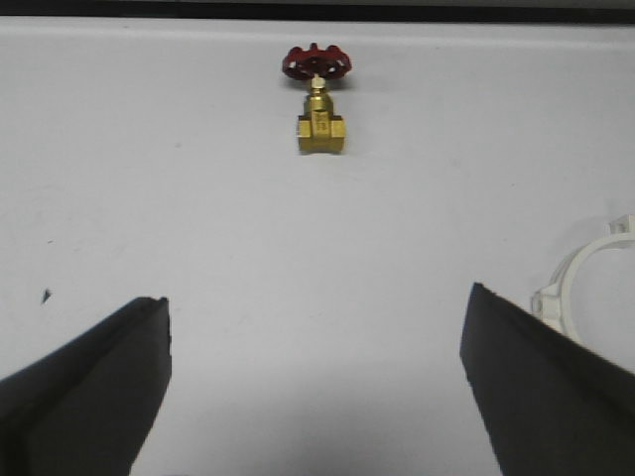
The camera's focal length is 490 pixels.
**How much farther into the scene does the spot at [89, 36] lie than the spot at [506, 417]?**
about 11.8 inches

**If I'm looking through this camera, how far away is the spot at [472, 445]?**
about 12.2 inches

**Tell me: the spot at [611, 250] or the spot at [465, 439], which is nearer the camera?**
the spot at [465, 439]

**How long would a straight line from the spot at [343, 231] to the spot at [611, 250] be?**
about 7.9 inches

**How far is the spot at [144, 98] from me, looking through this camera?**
about 14.9 inches

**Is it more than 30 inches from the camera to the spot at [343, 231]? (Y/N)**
N

